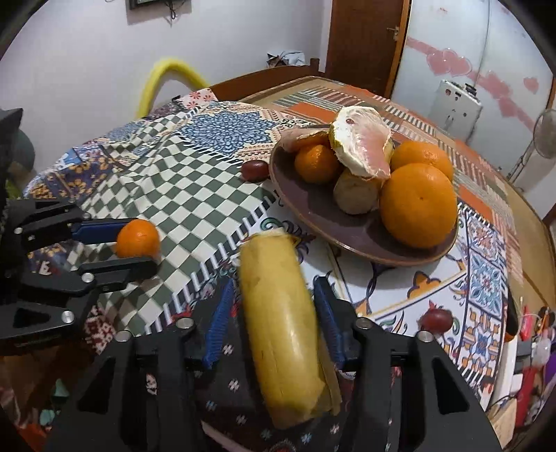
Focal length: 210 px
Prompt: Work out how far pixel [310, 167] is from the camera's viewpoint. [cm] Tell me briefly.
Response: Relative to the camera, pixel [310, 167] sits at a depth of 16.4 cm.

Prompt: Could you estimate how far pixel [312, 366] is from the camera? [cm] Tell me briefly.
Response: The depth of pixel [312, 366] is 7.8 cm.

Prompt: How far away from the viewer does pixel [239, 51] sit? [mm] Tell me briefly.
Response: The depth of pixel [239, 51] is 1185 mm.

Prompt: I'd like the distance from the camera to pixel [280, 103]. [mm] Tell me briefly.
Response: In this image, the depth of pixel [280, 103] is roughly 754 mm.

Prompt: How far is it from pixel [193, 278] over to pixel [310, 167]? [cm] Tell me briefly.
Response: Taking depth into account, pixel [193, 278] and pixel [310, 167] are 12.1 cm apart.

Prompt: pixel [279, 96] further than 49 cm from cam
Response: yes

